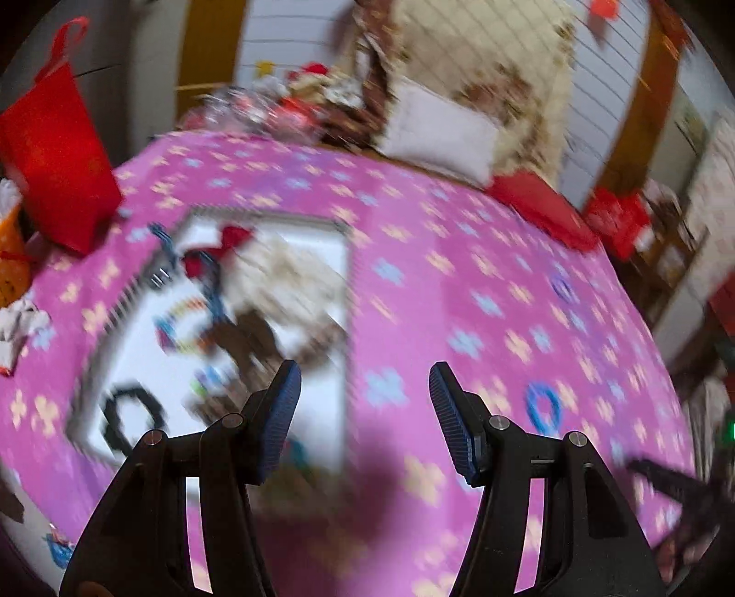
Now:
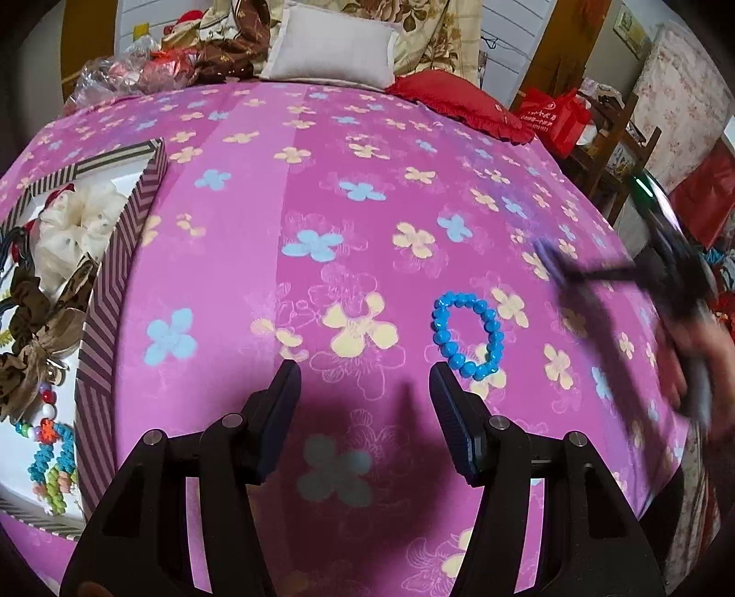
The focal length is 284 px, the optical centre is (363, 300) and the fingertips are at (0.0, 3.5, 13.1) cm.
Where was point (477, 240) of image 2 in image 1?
[554, 350]
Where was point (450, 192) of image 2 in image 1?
[539, 309]
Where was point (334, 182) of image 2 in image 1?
[471, 295]
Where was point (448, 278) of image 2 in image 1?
[535, 375]
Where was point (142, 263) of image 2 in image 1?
[355, 333]
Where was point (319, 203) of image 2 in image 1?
[463, 310]
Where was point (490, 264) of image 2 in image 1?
[560, 368]
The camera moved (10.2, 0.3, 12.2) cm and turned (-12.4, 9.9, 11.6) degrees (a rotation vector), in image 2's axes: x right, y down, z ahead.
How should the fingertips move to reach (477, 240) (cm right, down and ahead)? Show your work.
Match in image 1: (554, 350)
Lens distortion: too large to triangulate
Depth ≈ 25.8 cm
Right of the camera ≈ 11.2 cm
Down from the camera ≈ -5.9 cm
Offset = (right, down, depth) - fingertips = (11.2, -5.9, 25.8) - (0.0, 3.5, 13.1) = (11.2, -9.4, 12.7) cm
Between the fingers? no
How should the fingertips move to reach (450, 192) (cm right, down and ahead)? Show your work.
Match in image 1: (539, 309)
Lens distortion: too large to triangulate
Depth ≈ 30.2 cm
Right of the camera ≈ 10.1 cm
Down from the camera ≈ -12.6 cm
Offset = (right, down, depth) - fingertips = (10.1, -12.6, 30.2) - (0.0, 3.5, 13.1) = (10.1, -16.1, 17.1) cm
Between the fingers? no
